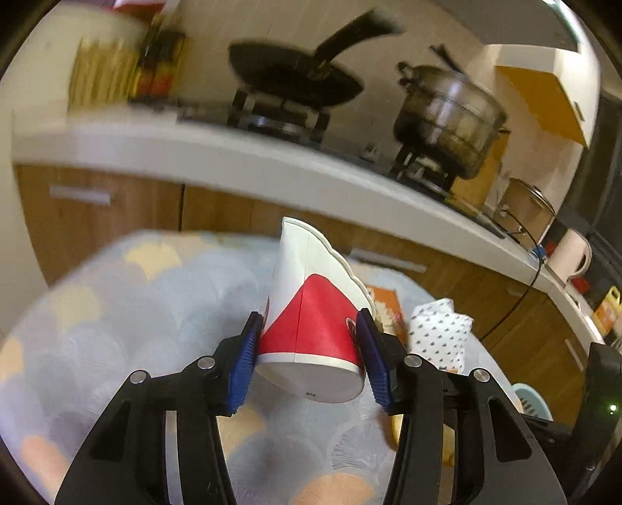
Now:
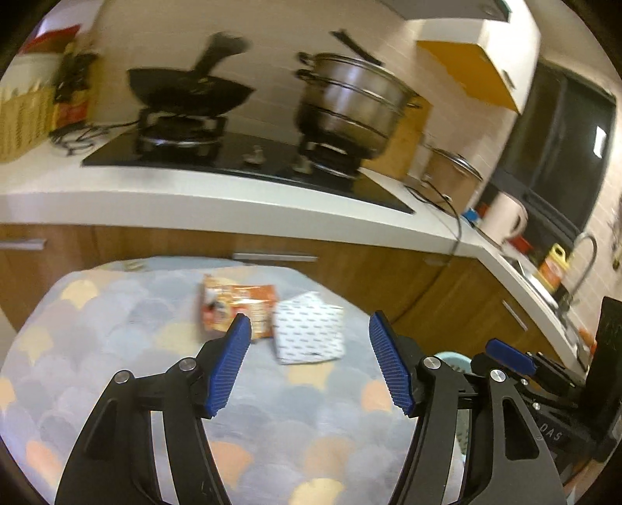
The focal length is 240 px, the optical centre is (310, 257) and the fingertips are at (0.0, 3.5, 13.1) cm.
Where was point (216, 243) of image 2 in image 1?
[334, 234]
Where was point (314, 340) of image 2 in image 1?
[444, 353]
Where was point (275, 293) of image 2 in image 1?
[396, 298]
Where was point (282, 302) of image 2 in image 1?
[419, 307]
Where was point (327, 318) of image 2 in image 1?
[459, 329]
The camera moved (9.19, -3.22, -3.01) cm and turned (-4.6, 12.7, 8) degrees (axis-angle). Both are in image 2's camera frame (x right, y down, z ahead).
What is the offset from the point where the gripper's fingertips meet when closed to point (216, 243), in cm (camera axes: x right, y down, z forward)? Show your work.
Same point in image 1: (334, 234)
Lens distortion: too large to triangulate
Depth ≈ 33.3 cm
Right of the camera ≈ -13.8 cm
Down from the camera ≈ -2.0 cm
Offset = (right, down, depth) − fingertips = (-13.8, -2.0, 33.3) − (0.0, 3.5, 13.1) = (-13.8, -5.5, 20.2) cm
Would closing now pinch that exact spot? no
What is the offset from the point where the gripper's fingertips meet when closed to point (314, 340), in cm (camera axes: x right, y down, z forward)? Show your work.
Same point in image 1: (444, 353)
Lens distortion: too large to triangulate
Depth ≈ 25.4 cm
Right of the camera ≈ 0.4 cm
Down from the camera ≈ 9.2 cm
Offset = (right, down, depth) − fingertips = (0.4, 9.2, 25.4) − (0.0, 3.5, 13.1) = (0.4, 5.7, 12.3) cm
Would closing now pinch that exact spot? no
